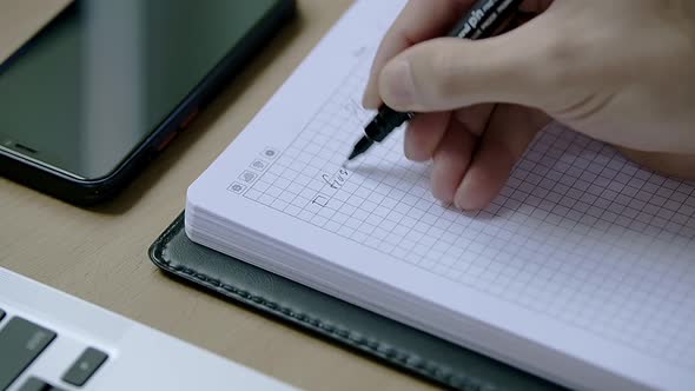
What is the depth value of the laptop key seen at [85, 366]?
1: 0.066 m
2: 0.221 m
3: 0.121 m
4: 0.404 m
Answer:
4: 0.404 m
